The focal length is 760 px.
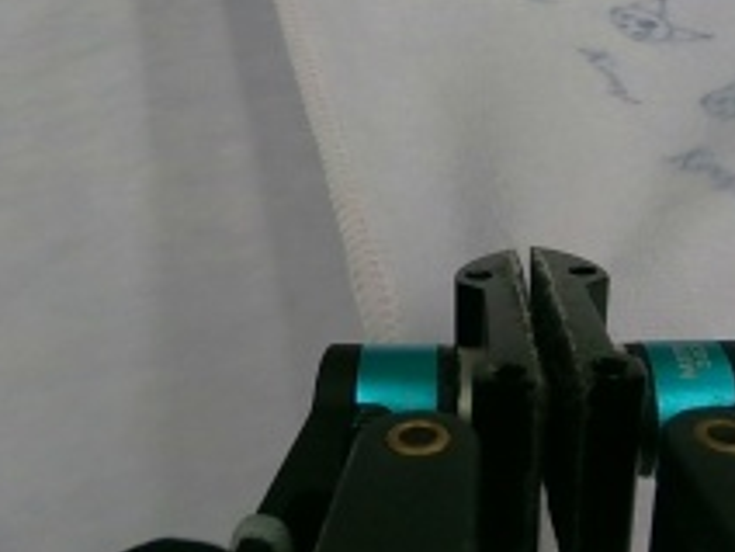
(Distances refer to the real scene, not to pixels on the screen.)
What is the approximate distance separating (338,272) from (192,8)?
5.27 inches

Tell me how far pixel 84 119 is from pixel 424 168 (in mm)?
125

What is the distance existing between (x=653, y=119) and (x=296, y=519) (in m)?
0.17

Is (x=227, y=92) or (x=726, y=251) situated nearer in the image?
(x=726, y=251)

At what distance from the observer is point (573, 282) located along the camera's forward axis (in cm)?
10.7

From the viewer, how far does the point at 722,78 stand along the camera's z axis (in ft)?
0.69

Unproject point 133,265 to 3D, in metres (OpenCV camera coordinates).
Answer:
(-0.066, -0.003, 0.222)

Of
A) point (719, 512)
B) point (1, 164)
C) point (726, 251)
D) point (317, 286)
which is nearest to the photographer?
point (719, 512)

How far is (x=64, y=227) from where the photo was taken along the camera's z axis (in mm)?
233

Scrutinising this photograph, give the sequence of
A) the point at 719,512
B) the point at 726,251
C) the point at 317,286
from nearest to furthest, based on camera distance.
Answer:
the point at 719,512 < the point at 726,251 < the point at 317,286

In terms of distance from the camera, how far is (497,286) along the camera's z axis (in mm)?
111

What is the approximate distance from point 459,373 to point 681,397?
25mm

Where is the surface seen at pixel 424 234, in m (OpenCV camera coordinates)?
(0.015, -0.010, 0.187)

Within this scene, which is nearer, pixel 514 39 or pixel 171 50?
pixel 514 39

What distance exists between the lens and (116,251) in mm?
226

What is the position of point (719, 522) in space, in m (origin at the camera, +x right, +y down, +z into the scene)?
(0.028, 0.020, 0.058)

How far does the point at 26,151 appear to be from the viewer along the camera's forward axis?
0.830 feet

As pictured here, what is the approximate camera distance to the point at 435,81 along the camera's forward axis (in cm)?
21.5

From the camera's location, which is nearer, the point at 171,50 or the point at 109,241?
the point at 109,241

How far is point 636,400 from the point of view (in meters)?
0.08

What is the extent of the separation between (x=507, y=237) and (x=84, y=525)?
0.12 meters

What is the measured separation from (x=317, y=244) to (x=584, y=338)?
138 millimetres

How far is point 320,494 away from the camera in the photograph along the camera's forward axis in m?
0.08
